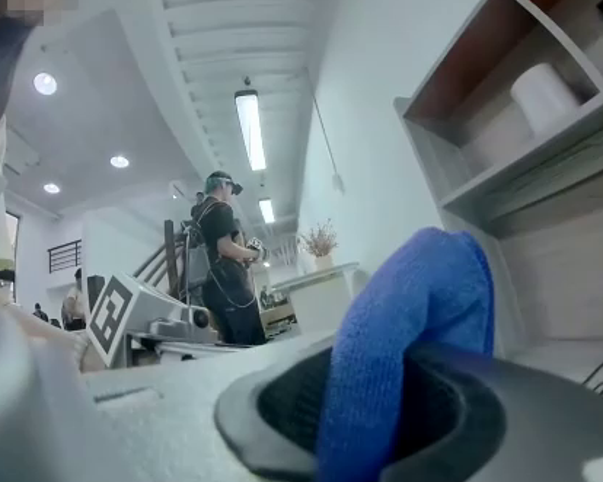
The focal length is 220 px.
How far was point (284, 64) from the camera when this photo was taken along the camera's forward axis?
1.73 meters

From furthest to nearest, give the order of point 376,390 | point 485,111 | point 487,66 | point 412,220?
point 412,220, point 485,111, point 487,66, point 376,390

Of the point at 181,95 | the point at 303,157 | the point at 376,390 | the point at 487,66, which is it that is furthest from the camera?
the point at 303,157

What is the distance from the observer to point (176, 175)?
348.1 centimetres

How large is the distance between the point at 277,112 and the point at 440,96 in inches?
93.04

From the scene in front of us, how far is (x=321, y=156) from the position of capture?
1825 millimetres

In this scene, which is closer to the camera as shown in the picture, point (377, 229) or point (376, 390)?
point (376, 390)

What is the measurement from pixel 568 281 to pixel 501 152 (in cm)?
28.0

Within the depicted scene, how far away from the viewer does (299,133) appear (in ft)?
8.36

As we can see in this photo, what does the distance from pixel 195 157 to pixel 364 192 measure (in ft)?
7.13

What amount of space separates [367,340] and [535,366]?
42.4cm

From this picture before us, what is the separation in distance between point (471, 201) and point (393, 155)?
49.0 cm

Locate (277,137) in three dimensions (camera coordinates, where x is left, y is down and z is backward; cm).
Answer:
(35.4, -130.6, -271.5)

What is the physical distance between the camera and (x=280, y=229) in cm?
436.0

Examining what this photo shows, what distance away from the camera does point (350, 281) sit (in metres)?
1.74

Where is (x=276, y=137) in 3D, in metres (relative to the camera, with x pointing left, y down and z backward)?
(0.372, -1.304, -2.712)

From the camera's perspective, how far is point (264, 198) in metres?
3.91

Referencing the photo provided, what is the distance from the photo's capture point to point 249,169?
10.786ft

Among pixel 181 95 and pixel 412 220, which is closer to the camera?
pixel 412 220

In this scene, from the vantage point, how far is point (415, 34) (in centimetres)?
44.0

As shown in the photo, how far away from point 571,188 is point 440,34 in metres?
0.52

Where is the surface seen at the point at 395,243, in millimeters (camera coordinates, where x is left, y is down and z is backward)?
(-415, 18, -921)

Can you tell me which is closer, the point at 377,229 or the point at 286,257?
the point at 377,229
